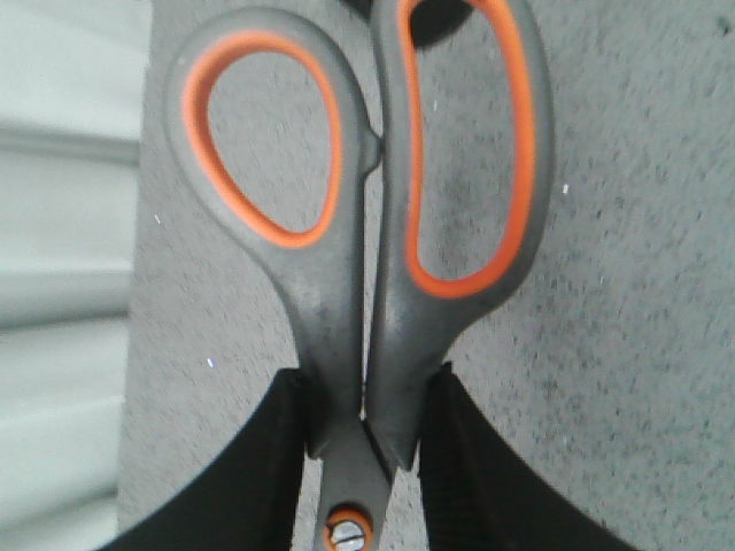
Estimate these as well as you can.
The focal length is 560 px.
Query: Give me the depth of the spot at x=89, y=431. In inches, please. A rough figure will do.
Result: 19
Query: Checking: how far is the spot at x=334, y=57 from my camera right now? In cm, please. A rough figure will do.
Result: 11
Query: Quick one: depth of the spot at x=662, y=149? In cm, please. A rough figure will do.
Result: 30
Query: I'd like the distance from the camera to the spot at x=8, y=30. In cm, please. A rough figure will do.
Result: 39
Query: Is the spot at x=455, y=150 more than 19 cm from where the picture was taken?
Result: yes
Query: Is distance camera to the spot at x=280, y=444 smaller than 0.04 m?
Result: no
